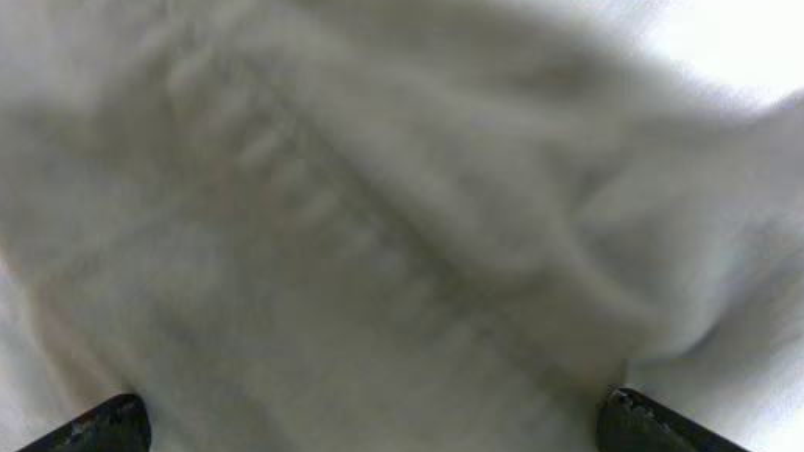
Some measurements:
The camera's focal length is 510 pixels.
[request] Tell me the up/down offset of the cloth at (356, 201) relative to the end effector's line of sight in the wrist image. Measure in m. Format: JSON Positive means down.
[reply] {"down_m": -0.035}
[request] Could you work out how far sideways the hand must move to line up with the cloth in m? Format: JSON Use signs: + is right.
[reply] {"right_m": -0.003}
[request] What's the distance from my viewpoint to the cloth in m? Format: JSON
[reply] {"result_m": 0.101}
